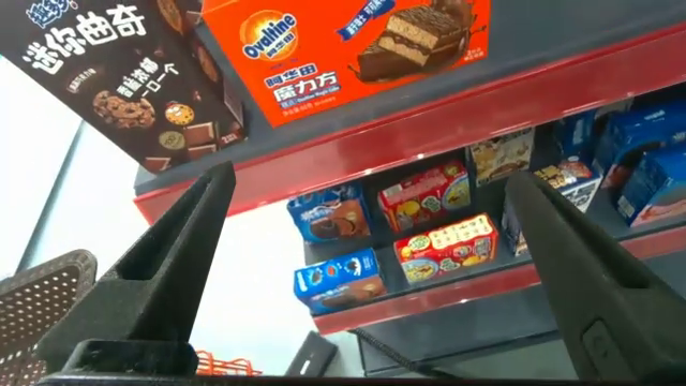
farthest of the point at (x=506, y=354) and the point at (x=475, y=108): the point at (x=506, y=354)
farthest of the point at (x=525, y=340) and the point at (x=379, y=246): the point at (x=525, y=340)
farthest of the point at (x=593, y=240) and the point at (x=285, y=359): the point at (x=285, y=359)
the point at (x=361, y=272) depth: 532 millimeters
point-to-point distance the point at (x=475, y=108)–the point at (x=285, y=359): 1037 millimeters
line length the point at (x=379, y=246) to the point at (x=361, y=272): 127 millimeters
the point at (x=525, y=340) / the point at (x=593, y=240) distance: 942 millimeters
